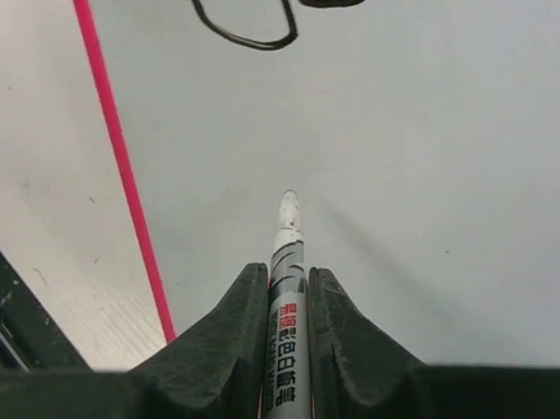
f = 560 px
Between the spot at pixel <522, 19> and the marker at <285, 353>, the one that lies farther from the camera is the spot at pixel <522, 19>.
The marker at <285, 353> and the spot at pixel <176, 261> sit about 142 mm from each other.
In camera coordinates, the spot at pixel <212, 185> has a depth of 225 mm.
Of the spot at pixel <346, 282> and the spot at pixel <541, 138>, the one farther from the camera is the spot at pixel <346, 282>.
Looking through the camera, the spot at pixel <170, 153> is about 219 mm away.
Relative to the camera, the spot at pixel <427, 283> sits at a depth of 245 mm.
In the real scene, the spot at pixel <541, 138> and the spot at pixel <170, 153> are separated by 145 mm, point to point.
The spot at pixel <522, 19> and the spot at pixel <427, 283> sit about 115 mm from each other.
